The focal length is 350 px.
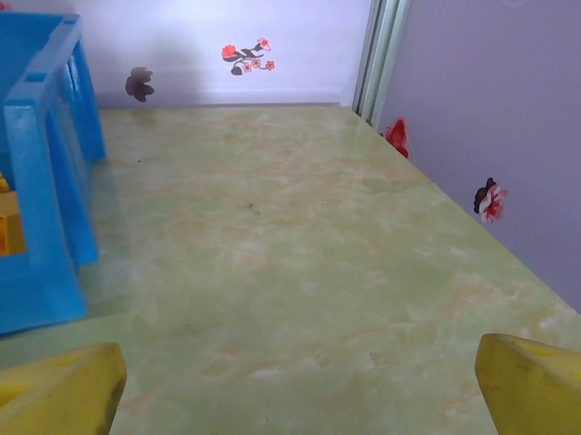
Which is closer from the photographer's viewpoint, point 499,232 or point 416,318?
point 416,318

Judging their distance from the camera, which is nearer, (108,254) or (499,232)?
(108,254)

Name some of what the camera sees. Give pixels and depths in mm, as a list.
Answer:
- aluminium corner post (377,54): 481 mm

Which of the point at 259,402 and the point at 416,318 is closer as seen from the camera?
the point at 259,402

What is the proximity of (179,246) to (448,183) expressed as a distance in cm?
32.7

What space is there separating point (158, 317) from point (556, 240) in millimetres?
327

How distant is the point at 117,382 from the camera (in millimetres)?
92

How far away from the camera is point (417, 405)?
171 millimetres

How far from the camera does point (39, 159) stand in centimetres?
13.9

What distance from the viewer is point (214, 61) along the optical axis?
443 mm

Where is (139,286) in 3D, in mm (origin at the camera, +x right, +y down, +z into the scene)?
(-92, 41, 211)

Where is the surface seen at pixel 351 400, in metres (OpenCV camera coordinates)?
(0.028, 0.088, 0.170)

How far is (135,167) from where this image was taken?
31.9cm

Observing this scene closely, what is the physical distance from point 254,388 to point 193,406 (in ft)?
0.094

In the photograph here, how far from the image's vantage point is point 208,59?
1.443ft

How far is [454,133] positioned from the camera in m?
0.405

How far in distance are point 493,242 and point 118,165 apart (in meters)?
0.328

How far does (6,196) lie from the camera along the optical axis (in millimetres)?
207
